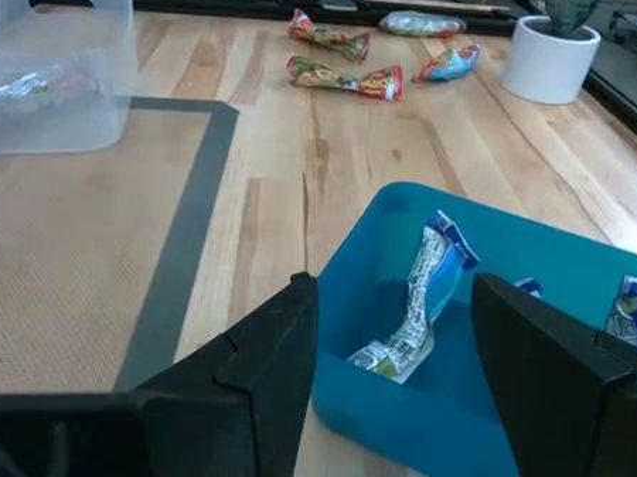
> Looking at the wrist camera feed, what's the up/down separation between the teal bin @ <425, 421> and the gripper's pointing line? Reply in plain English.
Moving 0.076 meters down aligns it.
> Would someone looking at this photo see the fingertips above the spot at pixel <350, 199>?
No.
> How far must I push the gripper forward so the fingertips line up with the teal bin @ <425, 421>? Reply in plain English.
Approximately 0.040 meters.
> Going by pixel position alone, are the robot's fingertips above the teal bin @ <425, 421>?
Yes.
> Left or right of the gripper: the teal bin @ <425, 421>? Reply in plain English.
Easy: right.
